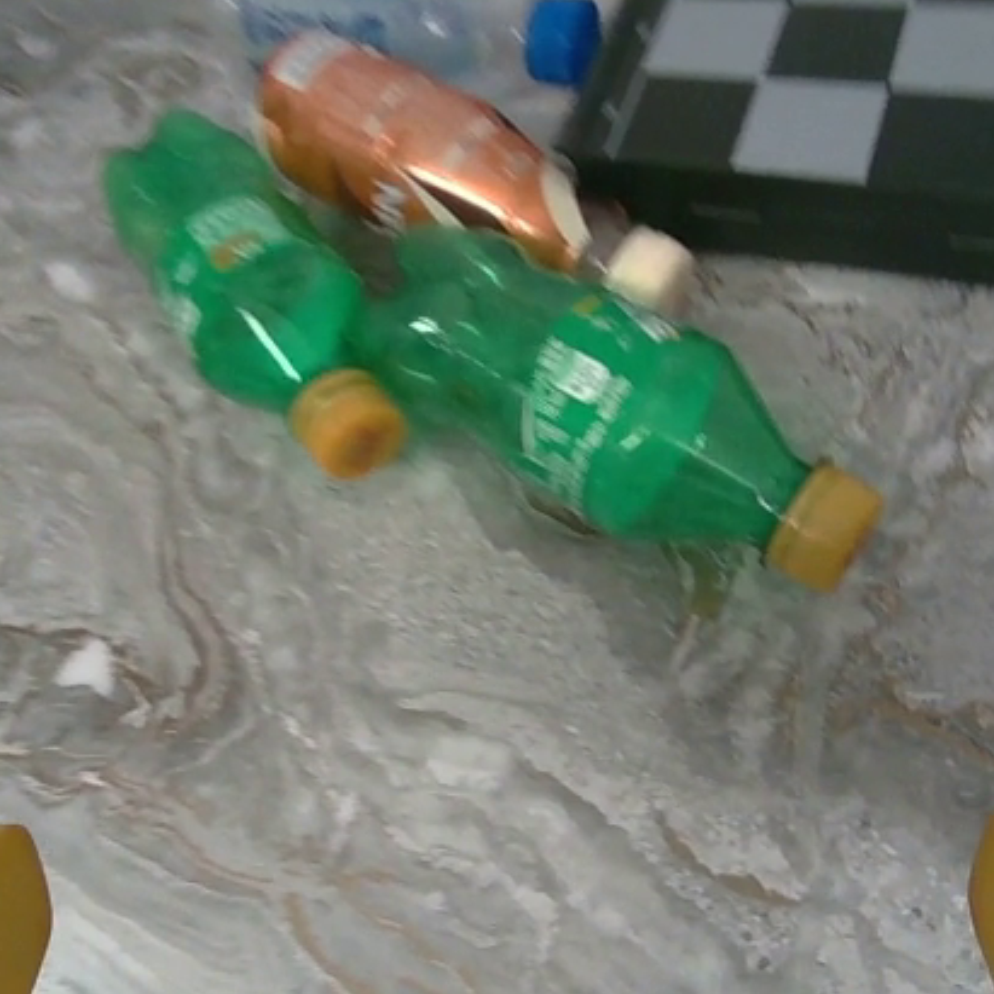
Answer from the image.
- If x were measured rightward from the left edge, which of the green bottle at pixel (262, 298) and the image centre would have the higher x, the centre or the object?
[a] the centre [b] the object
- [a] the centre
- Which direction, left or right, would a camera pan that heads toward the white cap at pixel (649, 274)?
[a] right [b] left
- [a] right
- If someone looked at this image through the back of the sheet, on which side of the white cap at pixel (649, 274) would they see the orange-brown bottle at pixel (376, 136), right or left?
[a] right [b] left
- [a] right
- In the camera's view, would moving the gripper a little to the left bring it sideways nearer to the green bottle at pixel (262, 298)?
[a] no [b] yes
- [b] yes
